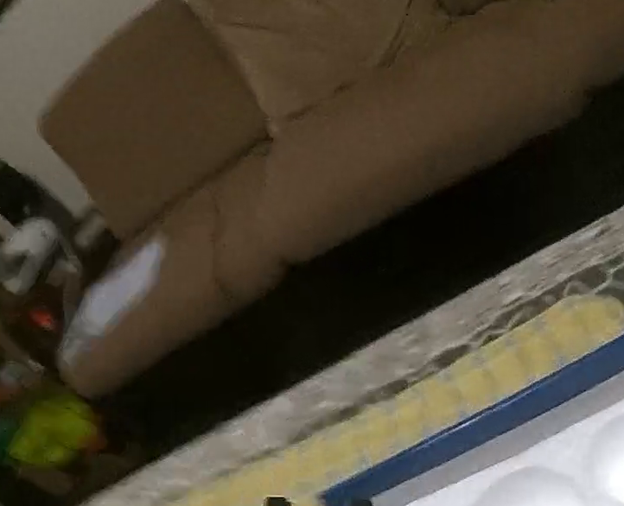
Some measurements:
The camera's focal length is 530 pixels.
Q: The surface at <491, 289> — depth? Tell me briefly.
A: Approximately 45.8 centimetres.
Q: am i right that the surface at <502, 321> is further from camera than the surface at <584, 322>
A: Yes.
Q: distance from camera to the surface at <312, 209>? Tell me briefly.
A: Close to 93.0 centimetres.
Q: how much further back is the surface at <118, 449> compared to the surface at <201, 346>
Tell me briefly.
A: About 29.0 centimetres.
Q: please estimate depth for the surface at <153, 365>
Tell me briefly.
A: Approximately 107.6 centimetres.
Q: Straight-line distance, the surface at <491, 289> to the surface at <118, 449>? Tell me briefly.
A: They're about 123.8 centimetres apart.
